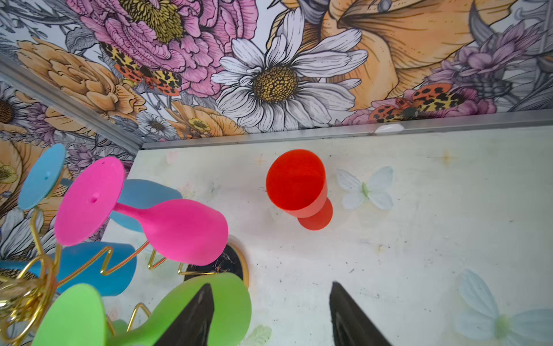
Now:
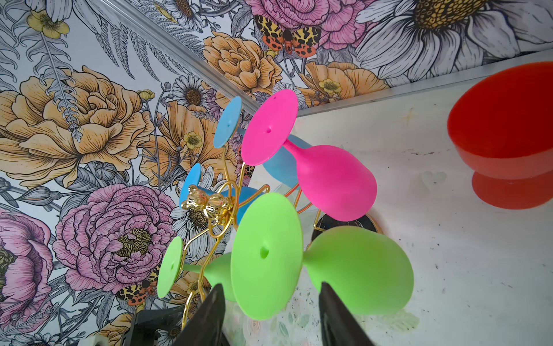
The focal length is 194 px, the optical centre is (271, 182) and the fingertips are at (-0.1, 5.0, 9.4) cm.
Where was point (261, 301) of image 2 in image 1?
out of view
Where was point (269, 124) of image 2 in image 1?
[95, 192]
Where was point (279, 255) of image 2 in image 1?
out of view
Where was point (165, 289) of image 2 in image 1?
out of view
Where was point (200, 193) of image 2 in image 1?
out of view
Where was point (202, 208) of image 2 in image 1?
out of view
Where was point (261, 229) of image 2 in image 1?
[67, 330]
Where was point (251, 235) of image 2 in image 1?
[56, 336]
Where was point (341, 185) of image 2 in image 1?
[191, 238]
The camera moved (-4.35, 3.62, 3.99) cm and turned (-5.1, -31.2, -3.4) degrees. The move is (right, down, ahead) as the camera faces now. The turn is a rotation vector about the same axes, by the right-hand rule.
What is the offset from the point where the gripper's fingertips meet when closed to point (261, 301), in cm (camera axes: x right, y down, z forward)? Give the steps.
In image 1: out of view, so can't triangulate
Estimated depth ≈ 11.6 cm
Right of the camera ≈ -0.6 cm
Down from the camera ≈ 6.6 cm
Offset = (right, down, depth) − fingertips = (-0.6, 6.6, 11.6) − (-0.1, 5.0, 9.4) = (-0.5, 1.6, 2.2) cm
Is that point where the fingertips would close? no
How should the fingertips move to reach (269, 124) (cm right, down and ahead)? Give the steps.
In image 1: (95, 192)
Lens distortion: small, but non-square pixels can throw off triangulation
Estimated depth ≈ 18.1 cm
Right of the camera ≈ -0.1 cm
Down from the camera ≈ -5.1 cm
Offset = (right, down, depth) − fingertips = (-0.1, -5.1, 18.1) − (-0.1, 5.0, 9.4) = (0.0, -10.1, 8.7) cm
Is that point where the fingertips would close? no
